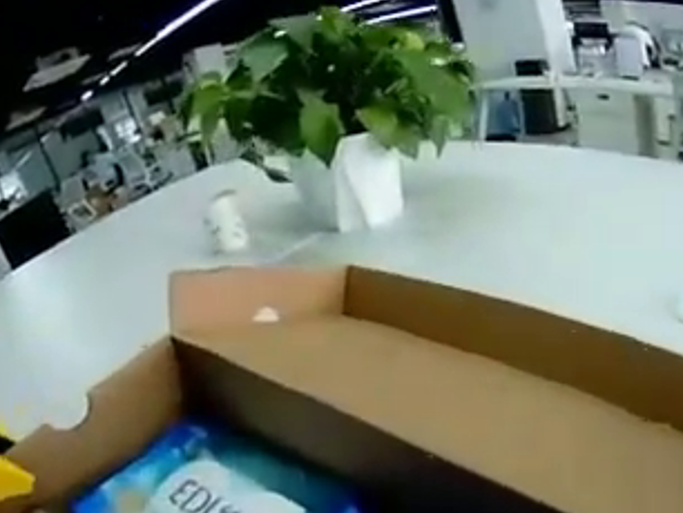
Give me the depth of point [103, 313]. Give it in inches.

23.6 inches.

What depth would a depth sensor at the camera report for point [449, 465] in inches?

5.3 inches.

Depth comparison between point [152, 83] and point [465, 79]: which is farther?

Point [152, 83].

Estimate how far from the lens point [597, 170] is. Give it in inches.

29.0 inches.

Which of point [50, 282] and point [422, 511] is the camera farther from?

Point [50, 282].

